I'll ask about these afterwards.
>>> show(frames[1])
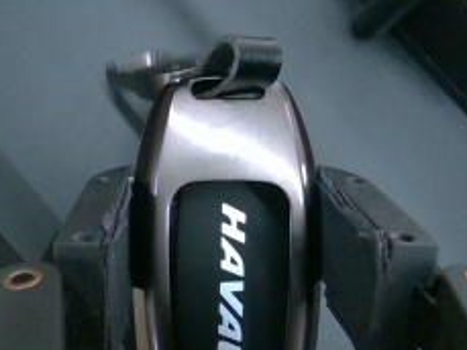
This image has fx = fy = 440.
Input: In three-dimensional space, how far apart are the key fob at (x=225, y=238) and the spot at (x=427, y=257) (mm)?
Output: about 34 mm
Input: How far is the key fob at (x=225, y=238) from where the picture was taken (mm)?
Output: about 84 mm
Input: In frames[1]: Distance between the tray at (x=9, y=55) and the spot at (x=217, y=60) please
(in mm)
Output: about 97 mm
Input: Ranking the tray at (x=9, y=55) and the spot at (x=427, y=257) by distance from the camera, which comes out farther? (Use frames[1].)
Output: the tray at (x=9, y=55)
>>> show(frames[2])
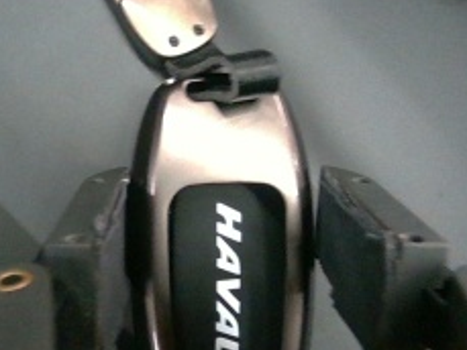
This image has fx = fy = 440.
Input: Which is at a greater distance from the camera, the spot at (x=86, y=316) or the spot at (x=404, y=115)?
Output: the spot at (x=404, y=115)
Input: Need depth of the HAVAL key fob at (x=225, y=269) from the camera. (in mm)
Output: about 85 mm
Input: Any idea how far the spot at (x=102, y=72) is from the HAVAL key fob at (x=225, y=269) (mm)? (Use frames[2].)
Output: about 59 mm
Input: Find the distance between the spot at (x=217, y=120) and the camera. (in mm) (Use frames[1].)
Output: about 82 mm
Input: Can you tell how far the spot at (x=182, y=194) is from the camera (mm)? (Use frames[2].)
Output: about 83 mm
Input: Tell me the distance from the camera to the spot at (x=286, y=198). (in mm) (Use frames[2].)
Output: about 84 mm
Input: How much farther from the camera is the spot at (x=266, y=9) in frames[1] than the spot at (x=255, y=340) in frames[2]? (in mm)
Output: 74 mm
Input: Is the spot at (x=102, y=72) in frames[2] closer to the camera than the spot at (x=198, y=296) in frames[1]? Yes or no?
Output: no
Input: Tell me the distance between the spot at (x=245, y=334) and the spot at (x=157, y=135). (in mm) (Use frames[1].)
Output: about 41 mm
